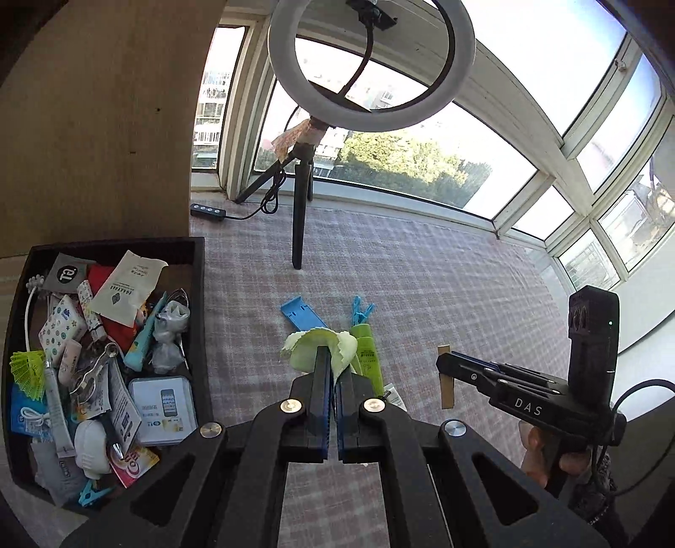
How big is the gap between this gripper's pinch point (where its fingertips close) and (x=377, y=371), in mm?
218

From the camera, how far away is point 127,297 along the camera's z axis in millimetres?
210

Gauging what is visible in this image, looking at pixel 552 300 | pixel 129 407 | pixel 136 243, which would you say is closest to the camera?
pixel 129 407

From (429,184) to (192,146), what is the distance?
0.56m

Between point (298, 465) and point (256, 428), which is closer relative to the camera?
point (256, 428)

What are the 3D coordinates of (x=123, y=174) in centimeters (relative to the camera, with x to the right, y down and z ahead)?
(-27.0, -14.4, 22.8)

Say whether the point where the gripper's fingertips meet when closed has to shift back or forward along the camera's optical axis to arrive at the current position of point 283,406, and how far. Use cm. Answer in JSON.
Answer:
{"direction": "back", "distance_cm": 5.4}

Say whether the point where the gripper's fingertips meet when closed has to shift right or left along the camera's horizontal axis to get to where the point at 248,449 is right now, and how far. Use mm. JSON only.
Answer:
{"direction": "left", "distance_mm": 23}

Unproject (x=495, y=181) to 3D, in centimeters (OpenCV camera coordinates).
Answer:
(50.3, -32.2, 64.1)

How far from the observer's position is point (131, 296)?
0.698 ft

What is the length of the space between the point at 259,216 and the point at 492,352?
1.708 feet

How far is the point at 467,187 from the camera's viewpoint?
0.64 meters

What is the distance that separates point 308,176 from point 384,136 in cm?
24.8

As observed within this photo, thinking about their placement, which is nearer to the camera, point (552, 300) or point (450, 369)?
point (450, 369)

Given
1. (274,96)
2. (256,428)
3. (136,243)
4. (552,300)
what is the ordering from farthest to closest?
(552,300)
(274,96)
(136,243)
(256,428)

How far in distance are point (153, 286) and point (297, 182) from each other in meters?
0.23

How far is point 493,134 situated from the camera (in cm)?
48.8

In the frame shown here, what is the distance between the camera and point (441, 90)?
243 mm

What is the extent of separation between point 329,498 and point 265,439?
0.27 m

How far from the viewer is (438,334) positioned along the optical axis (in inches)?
16.44

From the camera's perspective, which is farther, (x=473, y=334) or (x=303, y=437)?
(x=473, y=334)

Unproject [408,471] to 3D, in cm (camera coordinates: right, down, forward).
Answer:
(1.8, 4.5, 5.0)

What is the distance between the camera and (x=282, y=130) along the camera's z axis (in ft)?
1.28

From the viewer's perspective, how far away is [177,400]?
0.637ft

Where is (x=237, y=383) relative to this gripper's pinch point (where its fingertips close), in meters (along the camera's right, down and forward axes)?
(-0.111, 0.079, 0.142)

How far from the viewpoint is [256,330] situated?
1.039 ft

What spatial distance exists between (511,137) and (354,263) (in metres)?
0.55
